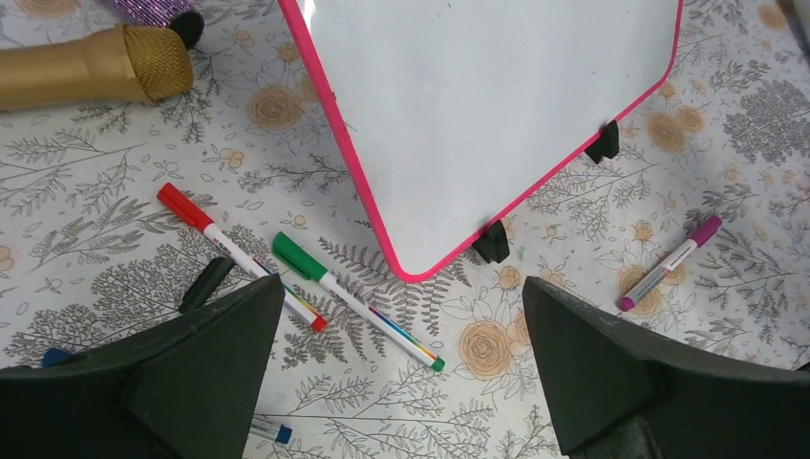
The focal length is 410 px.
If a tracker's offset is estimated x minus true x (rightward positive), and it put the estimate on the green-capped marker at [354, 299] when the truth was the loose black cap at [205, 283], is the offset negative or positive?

positive

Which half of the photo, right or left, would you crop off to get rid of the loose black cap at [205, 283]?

left

